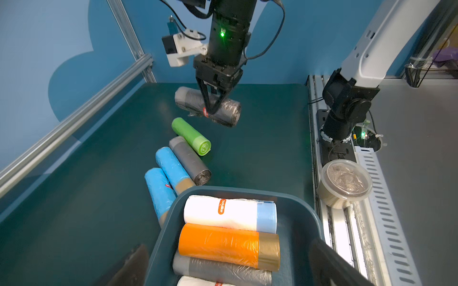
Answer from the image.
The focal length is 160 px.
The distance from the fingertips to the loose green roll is 36 cm.
